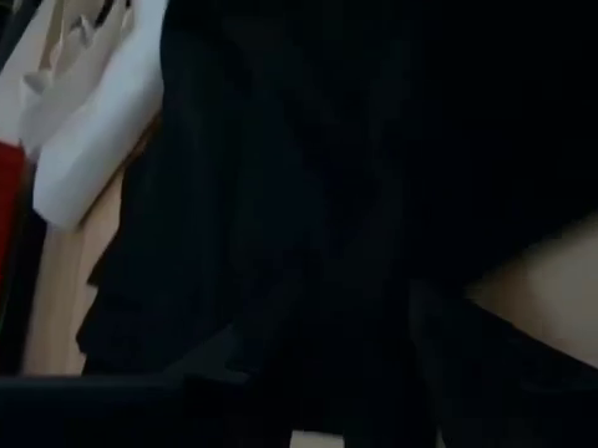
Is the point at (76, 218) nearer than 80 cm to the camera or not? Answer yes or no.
yes
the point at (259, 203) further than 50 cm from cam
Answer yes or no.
no
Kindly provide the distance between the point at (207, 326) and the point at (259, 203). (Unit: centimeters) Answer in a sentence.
The direct distance between the point at (207, 326) and the point at (259, 203) works out to 7.6 cm.
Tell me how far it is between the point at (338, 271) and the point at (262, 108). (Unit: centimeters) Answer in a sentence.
The vector from the point at (338, 271) to the point at (262, 108) has a length of 12.6 cm.
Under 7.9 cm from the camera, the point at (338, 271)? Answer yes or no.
no
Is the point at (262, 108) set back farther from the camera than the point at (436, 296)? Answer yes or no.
yes
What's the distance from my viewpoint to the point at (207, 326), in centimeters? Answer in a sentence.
Relative to the camera, the point at (207, 326) sits at a depth of 23.3 cm.
